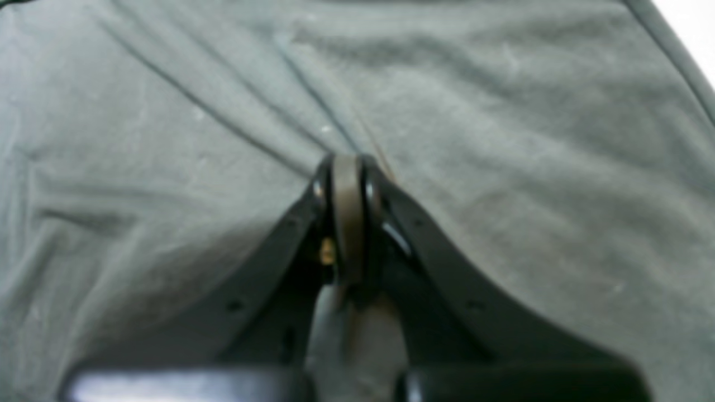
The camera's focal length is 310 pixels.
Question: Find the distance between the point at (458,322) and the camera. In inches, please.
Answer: 2.2 in

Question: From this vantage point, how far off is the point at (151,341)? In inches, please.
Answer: 1.9 in

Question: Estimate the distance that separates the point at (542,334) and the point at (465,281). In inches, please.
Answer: 0.6 in

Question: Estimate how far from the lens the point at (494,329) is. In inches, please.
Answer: 2.0 in

